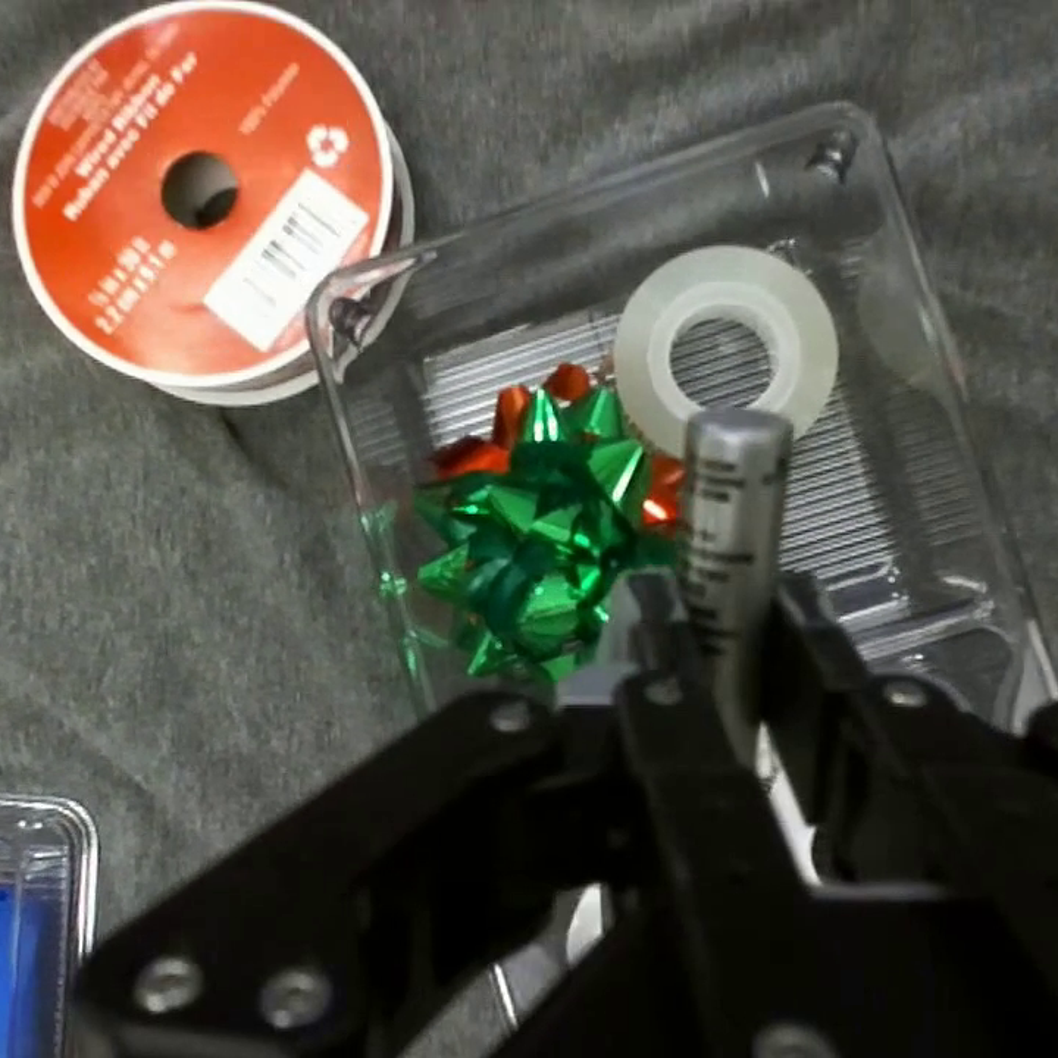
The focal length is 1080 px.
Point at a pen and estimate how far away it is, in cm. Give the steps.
Pixel: (736, 492)
Edge pixels: (679, 574), (771, 584)
Apparent span = sqrt((771 - 679)**2 + (584 - 574)**2) = 93 px
Real span ~ 1.3 cm
Depth = focal length * real span / apparent span = 1080 * 1.3 / 93 = 15.1 cm
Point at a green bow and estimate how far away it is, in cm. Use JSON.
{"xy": [548, 537], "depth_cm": 23.9}
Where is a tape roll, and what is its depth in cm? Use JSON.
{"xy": [814, 331], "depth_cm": 26.5}
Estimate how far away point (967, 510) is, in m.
0.275
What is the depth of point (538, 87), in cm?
28.7
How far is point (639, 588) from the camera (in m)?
0.163
